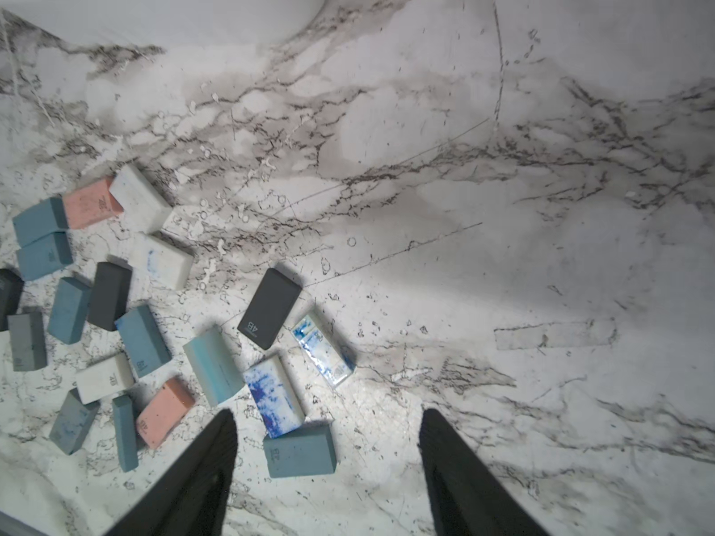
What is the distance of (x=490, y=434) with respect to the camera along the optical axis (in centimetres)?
18.4

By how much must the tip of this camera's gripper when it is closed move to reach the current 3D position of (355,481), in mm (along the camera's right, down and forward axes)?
(6, 80, 101)

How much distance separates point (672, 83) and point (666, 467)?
18.2 cm

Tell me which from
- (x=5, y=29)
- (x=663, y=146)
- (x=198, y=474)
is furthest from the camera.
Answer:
(x=5, y=29)

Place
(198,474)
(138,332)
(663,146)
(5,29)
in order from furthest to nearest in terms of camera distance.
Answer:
(5,29) → (138,332) → (663,146) → (198,474)

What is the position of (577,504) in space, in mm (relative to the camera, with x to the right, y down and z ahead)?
(119, 120, 180)

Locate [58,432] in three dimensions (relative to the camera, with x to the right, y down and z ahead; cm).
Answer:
(-23.9, 12.3, 22.2)

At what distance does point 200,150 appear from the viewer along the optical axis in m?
0.203

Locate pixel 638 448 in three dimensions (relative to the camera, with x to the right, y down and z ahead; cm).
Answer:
(14.6, 8.8, 17.4)

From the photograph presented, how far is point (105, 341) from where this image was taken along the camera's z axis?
0.732 ft

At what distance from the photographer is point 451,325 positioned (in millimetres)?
185

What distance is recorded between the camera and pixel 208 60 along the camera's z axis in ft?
0.651

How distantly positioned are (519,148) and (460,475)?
0.528 feet

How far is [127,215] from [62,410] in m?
0.155

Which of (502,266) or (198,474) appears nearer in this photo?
(198,474)

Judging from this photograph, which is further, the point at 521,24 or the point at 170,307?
the point at 170,307

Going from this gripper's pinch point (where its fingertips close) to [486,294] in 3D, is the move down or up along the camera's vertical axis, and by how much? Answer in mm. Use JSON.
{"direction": "up", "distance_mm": 34}

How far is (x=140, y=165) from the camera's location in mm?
211

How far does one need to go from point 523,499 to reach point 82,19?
1.227 ft

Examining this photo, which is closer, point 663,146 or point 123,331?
point 663,146

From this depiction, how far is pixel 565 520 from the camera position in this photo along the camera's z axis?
0.181 m

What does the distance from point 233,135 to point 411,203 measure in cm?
12.8

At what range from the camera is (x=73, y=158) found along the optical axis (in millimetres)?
221

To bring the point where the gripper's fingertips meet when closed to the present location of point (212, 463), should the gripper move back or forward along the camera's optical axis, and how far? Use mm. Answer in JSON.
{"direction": "back", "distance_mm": 20}

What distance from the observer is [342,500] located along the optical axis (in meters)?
0.199

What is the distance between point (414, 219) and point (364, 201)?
0.105 feet

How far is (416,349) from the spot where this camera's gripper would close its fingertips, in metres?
0.102
